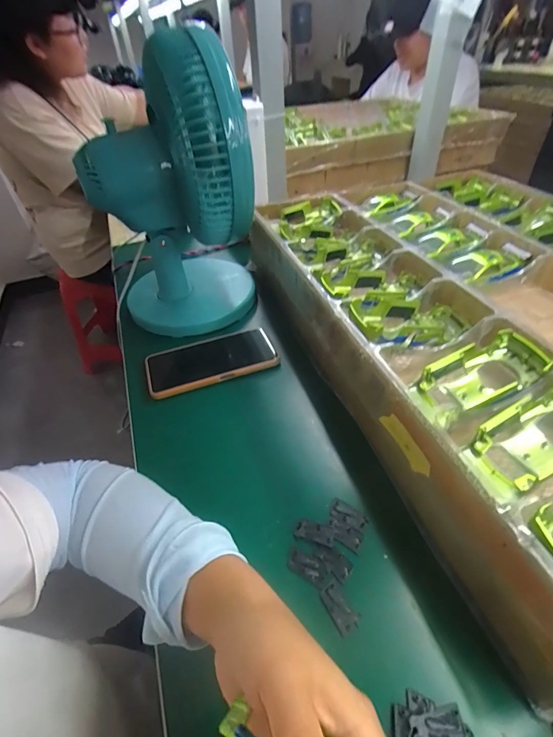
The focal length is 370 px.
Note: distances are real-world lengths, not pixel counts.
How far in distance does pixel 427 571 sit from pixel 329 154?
2.568ft

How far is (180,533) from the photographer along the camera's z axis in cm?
25.3

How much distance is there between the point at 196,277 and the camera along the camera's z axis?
607 millimetres

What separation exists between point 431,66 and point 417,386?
2.146 ft

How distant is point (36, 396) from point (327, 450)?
1643 millimetres

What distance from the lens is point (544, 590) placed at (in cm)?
20.1

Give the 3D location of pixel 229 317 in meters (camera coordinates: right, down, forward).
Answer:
(-0.068, -0.074, 0.538)

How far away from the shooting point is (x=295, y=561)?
30.5 centimetres

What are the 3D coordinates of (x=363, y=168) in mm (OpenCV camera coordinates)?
(183, -419, 782)

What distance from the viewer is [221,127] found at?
38.3 cm

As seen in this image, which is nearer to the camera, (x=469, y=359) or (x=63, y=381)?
(x=469, y=359)

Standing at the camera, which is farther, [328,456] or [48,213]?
[48,213]

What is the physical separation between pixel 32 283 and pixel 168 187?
1.829 metres

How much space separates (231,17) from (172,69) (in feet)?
6.217

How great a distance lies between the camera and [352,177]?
0.788m

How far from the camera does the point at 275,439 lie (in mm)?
405

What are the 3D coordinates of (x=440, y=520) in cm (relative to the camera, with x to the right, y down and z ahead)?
(12.5, 11.5, 28.3)

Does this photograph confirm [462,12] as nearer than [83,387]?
Yes

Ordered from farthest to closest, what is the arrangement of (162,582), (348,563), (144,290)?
1. (144,290)
2. (348,563)
3. (162,582)

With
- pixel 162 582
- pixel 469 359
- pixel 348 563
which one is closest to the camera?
pixel 162 582

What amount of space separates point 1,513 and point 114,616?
0.344 metres

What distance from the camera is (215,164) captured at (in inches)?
15.56

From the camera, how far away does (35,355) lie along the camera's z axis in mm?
1650
